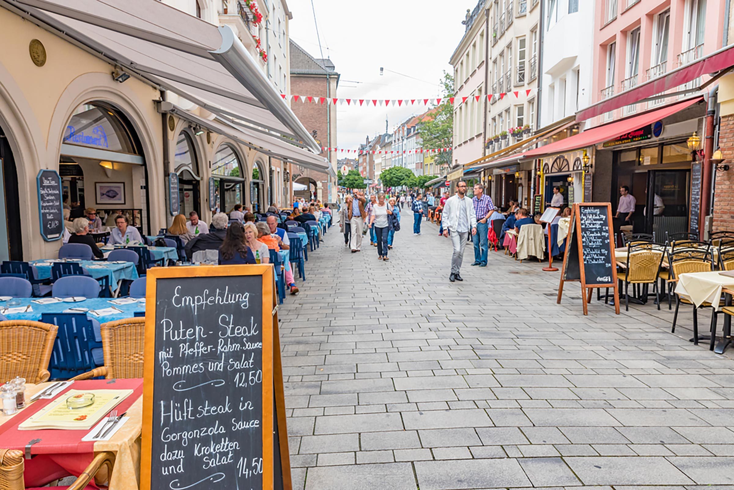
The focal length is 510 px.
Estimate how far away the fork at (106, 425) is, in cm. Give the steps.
Edges: (116, 410), (97, 438)
Real span ≈ 15.7 cm
Apparent span = sqrt((116 - 97)^2 + (438 - 410)^2) = 34 px
Distance = focal length * real span / apparent span = 510 * 15.7 / 34 = 235.5 cm
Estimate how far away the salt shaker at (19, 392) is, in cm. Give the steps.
Edges: (16, 376), (24, 405)
Real span ≈ 14.7 cm
Apparent span = sqrt((24 - 16)^2 + (405 - 376)^2) = 30 px
Distance = focal length * real span / apparent span = 510 * 14.7 / 30 = 249.9 cm
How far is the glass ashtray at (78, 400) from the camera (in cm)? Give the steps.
Edges: (66, 403), (94, 398)
Real span ≈ 13.8 cm
Apparent span = sqrt((94 - 66)^2 + (403 - 398)^2) = 28 px
Distance = focal length * real span / apparent span = 510 * 13.8 / 28 = 251.4 cm
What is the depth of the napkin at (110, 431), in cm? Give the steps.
Edges: (81, 440), (129, 417)
Real span ≈ 22.9 cm
Apparent span = sqrt((129 - 81)^2 + (440 - 417)^2) = 53 px
Distance = focal length * real span / apparent span = 510 * 22.9 / 53 = 220.4 cm
